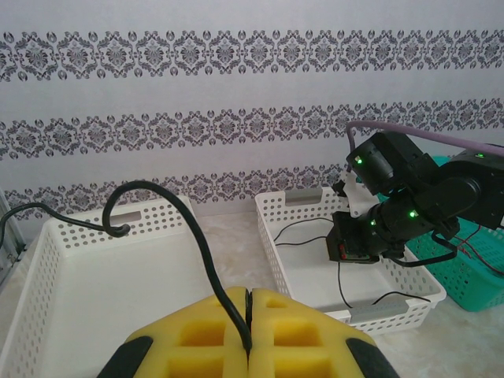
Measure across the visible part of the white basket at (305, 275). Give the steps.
Real size ≈ 33.3 cm
Edges: (256, 195), (409, 329)
Size in the image = √((409 - 256)² + (329 - 195)²) = 203 px
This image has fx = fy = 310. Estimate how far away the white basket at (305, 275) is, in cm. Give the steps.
Depth = focal length × real size / size in the image = 310 × 33.3 / 203 = 50.9 cm
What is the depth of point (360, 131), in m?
0.659
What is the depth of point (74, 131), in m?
0.551
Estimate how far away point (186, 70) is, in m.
0.536
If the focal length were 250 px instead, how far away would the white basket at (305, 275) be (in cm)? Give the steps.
Depth = focal length × real size / size in the image = 250 × 33.3 / 203 = 41.0 cm
